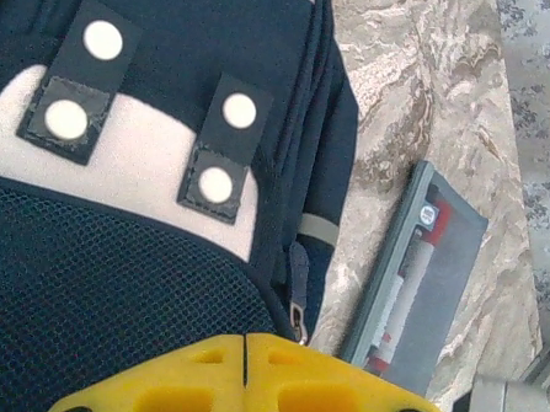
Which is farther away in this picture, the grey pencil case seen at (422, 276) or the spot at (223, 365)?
My answer is the grey pencil case seen at (422, 276).
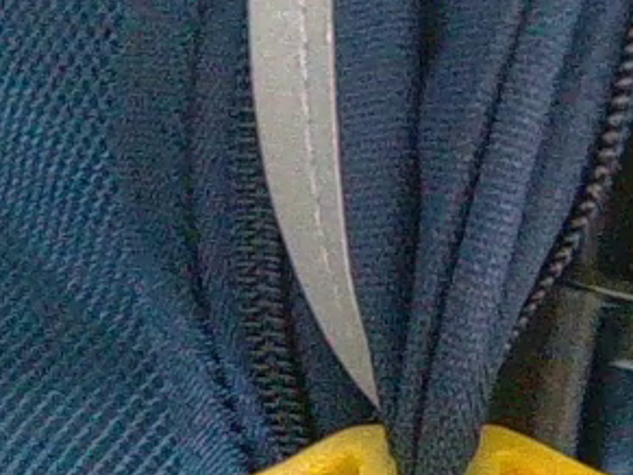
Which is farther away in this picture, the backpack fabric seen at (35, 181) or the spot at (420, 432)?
My answer is the backpack fabric seen at (35, 181).
